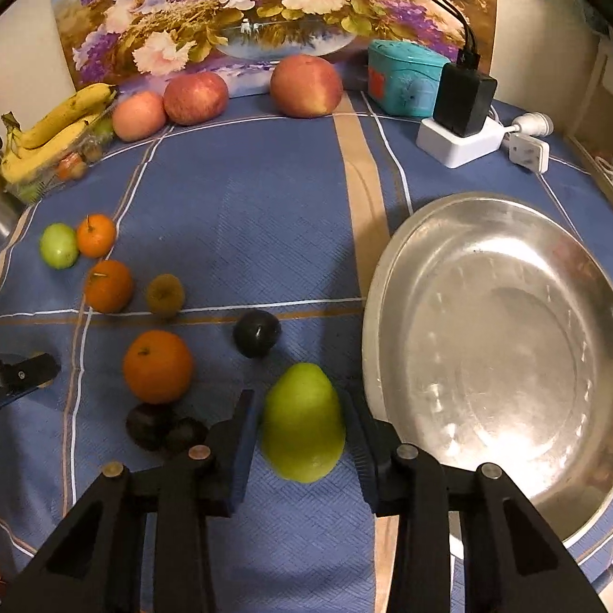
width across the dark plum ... 0.9 inches.
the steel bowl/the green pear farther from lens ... The steel bowl.
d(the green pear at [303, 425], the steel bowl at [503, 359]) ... 5.2 inches.
